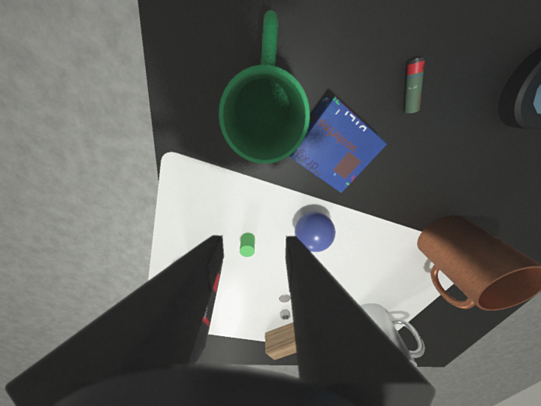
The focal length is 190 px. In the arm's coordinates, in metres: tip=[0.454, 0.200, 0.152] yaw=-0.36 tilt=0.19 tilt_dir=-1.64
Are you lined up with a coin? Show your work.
Coin: at (284, 298)
Where the gripper would land: (256, 172)
Offset right in the image ~ 0.049 m
Offset up in the image ~ -0.266 m
Image right, in the arm's axes = (cos(yaw), sin(yaw)) = (cos(-0.36), sin(-0.36)) = (0.936, -0.352)
Image up, in the arm's axes = (-sin(yaw), cos(yaw)) = (0.352, 0.936)
Move = offset right * image right + offset up * image up = 0.049 * (0.936, -0.352) + (-0.266) * (0.352, 0.936) = (-0.048, -0.266) m
Goal = tip + move = (0.454, 0.200) + (-0.048, -0.266) = (0.406, -0.066) m
Distance to move = sqrt((-0.048)**2 + (-0.266)**2) = 0.270 m
Lined up (within 0.02 m)? 0.270 >= 0.02, so no
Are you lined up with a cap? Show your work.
Cap: at (247, 244)
Where the gripper would land: (256, 172)
Offset right in the image ~ -0.015 m
Offset up in the image ~ -0.099 m
Image right, in the arm's axes = (cos(yaw), sin(yaw)) = (cos(-0.36), sin(-0.36)) = (0.936, -0.352)
Image up, in the arm's axes = (-sin(yaw), cos(yaw)) = (0.352, 0.936)
Move = offset right * image right + offset up * image up = -0.015 * (0.936, -0.352) + (-0.099) * (0.352, 0.936) = (-0.049, -0.087) m
Goal = tip + move = (0.454, 0.200) + (-0.049, -0.087) = (0.405, 0.113) m
Distance to move = sqrt((-0.049)**2 + (-0.087)**2) = 0.100 m
Lined up (within 0.02 m)? 0.100 >= 0.02, so no
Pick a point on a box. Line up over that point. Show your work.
Box: at (336, 144)
Where the gripper would land: (256, 172)
Offset right in the image ~ 0.089 m
Offset up in the image ~ 0.043 m
Image right, in the arm's axes = (cos(yaw), sin(yaw)) = (cos(-0.36), sin(-0.36)) = (0.936, -0.352)
Image up, in the arm's axes = (-sin(yaw), cos(yaw)) = (0.352, 0.936)
Move = offset right * image right + offset up * image up = 0.089 * (0.936, -0.352) + 0.043 * (0.352, 0.936) = (0.098, 0.009) m
Goal = tip + move = (0.454, 0.200) + (0.098, 0.009) = (0.552, 0.209) m
Distance to move = sqrt(0.098**2 + 0.009**2) = 0.098 m
Lined up before moving (within 0.02 m)? 0.098 >= 0.02, so no
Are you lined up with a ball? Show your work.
Ball: at (315, 231)
Where the gripper would land: (256, 172)
Offset right in the image ~ 0.075 m
Offset up in the image ~ -0.062 m
Image right, in the arm's axes = (cos(yaw), sin(yaw)) = (cos(-0.36), sin(-0.36)) = (0.936, -0.352)
Image up, in the arm's axes = (-sin(yaw), cos(yaw)) = (0.352, 0.936)
Move = offset right * image right + offset up * image up = 0.075 * (0.936, -0.352) + (-0.062) * (0.352, 0.936) = (0.048, -0.084) m
Goal = tip + move = (0.454, 0.200) + (0.048, -0.084) = (0.502, 0.116) m
Distance to move = sqrt(0.048**2 + (-0.084)**2) = 0.097 m
Lined up (within 0.02 m)? 0.097 >= 0.02, so no
